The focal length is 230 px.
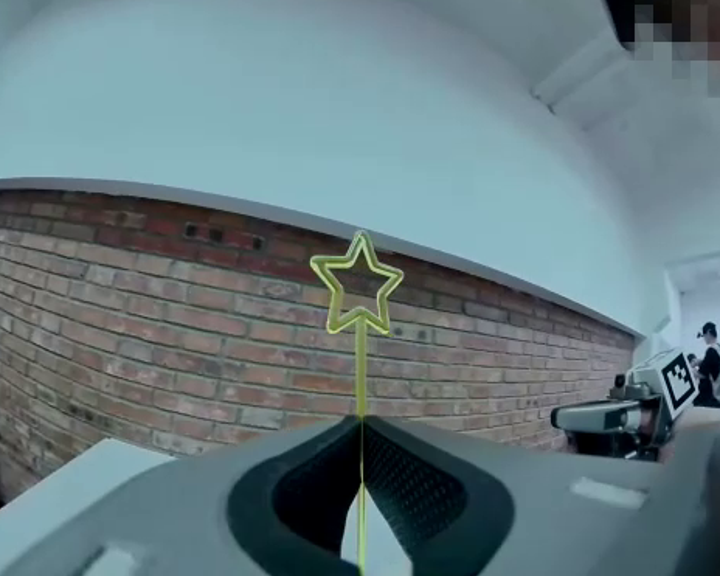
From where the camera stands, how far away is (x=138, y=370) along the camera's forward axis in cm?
45.3

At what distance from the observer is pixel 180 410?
18.56 inches

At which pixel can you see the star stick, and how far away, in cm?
[359,288], 67.5 cm

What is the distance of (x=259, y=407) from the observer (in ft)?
1.764

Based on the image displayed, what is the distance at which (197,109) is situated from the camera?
0.474m

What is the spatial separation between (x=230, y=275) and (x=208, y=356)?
219mm

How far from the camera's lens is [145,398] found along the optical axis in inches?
17.51

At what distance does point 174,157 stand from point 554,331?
1570mm

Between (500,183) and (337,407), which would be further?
(500,183)

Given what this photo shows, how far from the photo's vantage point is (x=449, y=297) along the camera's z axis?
2.520 ft

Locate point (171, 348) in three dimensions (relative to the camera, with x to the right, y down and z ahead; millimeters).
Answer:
(-488, 150, 494)

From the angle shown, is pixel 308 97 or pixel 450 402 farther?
pixel 450 402

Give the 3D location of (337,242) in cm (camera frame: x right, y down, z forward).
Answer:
(-6.5, -13.2, 67.6)

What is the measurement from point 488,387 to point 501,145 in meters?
0.970

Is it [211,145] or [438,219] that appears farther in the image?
[438,219]

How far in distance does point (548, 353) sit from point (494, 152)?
91.2cm

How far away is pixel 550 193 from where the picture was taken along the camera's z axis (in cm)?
88.2

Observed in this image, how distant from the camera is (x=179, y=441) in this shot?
1.480 feet
